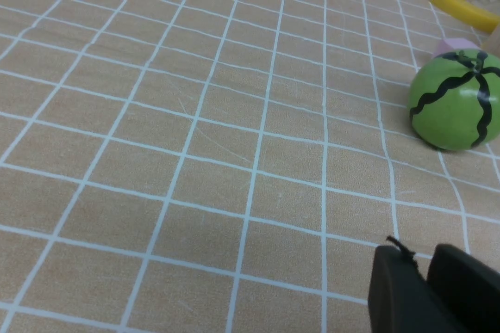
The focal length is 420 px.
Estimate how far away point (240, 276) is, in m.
0.220
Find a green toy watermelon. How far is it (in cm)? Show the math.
Location: (463, 97)
Endpoints: (449, 52), (475, 146)
Apparent size = sqrt((475 - 449)^2 + (146 - 52)^2) = 98 px
Actual size ≈ 7.1 cm
Distance = focal length * actual size / apparent size = 420 * 7.1 / 98 = 30.4 cm
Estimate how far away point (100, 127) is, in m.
0.269
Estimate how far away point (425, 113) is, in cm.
31.1
